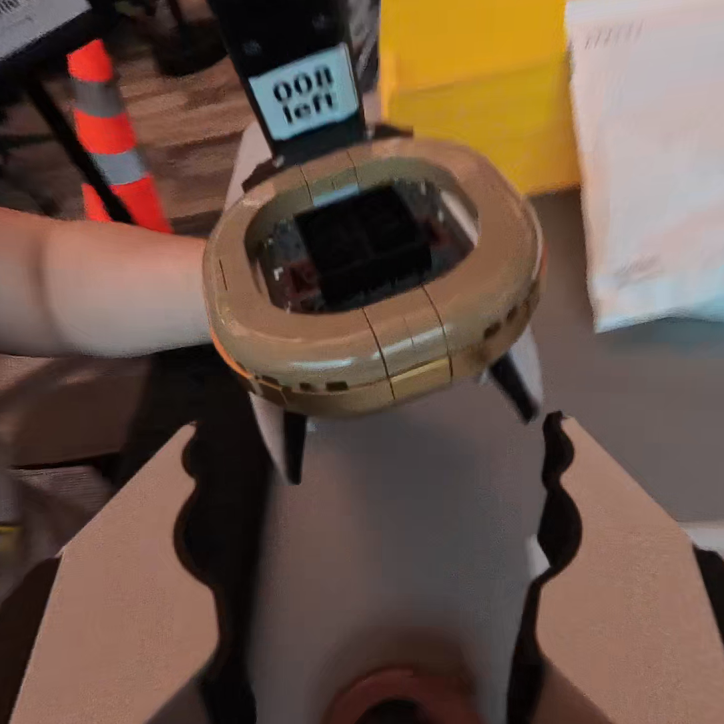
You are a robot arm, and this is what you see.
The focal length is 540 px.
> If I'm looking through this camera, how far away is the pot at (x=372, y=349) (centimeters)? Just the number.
13.2
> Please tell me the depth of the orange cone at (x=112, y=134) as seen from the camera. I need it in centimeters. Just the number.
120.3
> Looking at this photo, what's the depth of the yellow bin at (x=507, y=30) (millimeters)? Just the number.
559
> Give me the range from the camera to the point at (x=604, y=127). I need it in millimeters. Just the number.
353
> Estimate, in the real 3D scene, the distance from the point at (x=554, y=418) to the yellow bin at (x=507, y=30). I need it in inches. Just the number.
21.1
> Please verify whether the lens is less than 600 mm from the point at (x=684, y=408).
Yes
